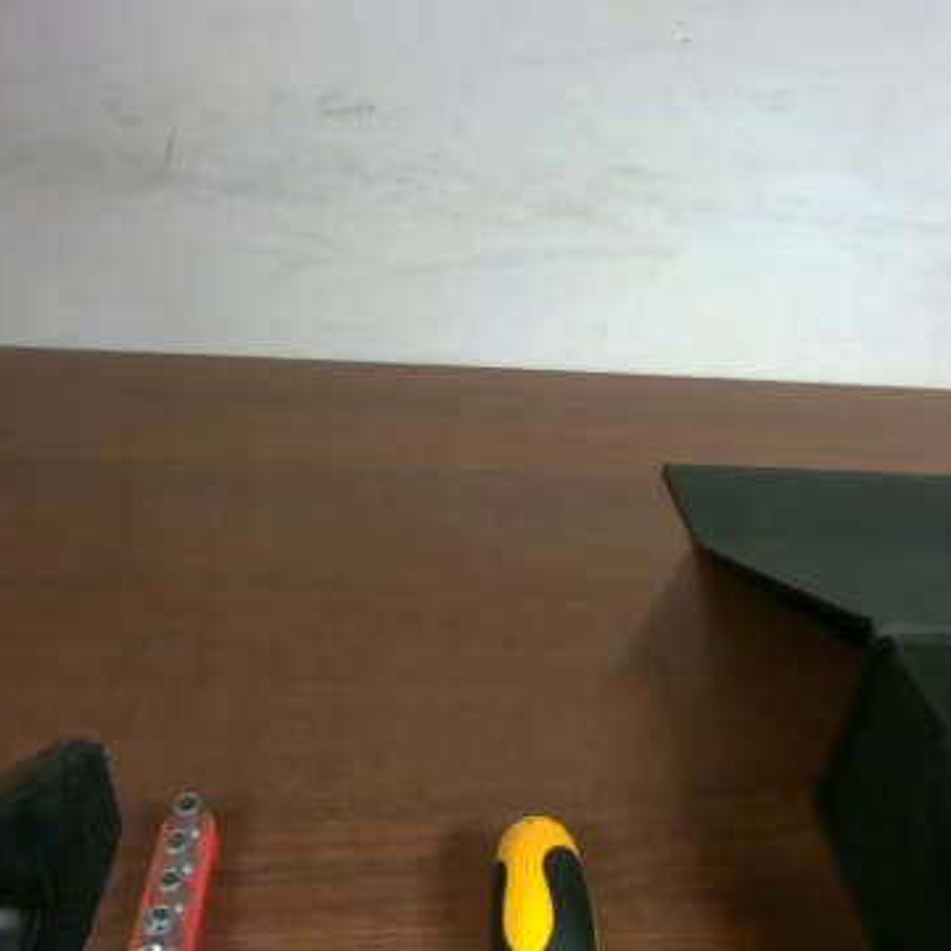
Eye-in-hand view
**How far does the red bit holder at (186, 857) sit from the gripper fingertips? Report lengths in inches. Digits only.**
8.0

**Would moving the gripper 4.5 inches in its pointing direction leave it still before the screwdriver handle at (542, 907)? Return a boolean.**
false

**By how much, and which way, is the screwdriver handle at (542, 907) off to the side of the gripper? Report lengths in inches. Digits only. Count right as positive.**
0.2

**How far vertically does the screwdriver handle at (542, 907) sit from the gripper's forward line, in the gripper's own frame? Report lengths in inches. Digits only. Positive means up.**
-5.4

